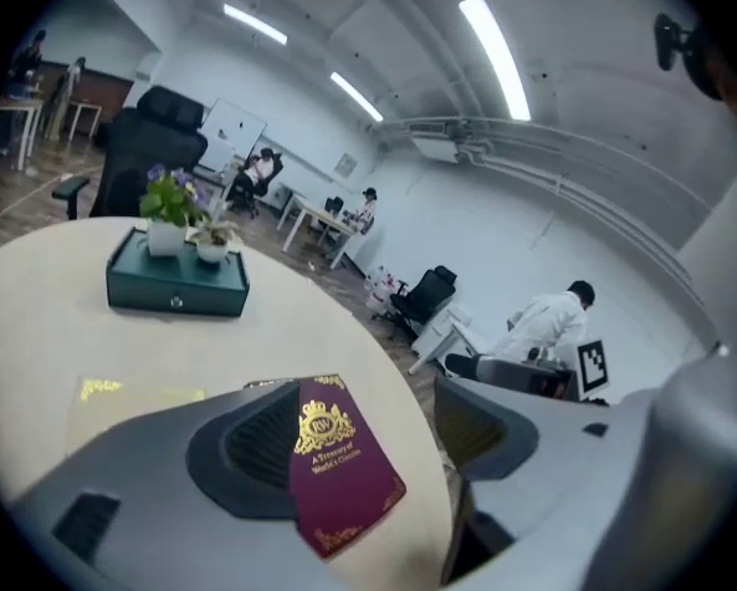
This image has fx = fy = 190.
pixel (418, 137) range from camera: 2.65 metres
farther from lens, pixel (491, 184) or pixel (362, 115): pixel (362, 115)
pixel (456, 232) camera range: 2.71 metres
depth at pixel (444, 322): 2.24 metres
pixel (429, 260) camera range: 2.95 metres
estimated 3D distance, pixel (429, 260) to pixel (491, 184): 1.65 metres
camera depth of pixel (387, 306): 2.78 metres
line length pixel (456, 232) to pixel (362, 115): 3.67 metres
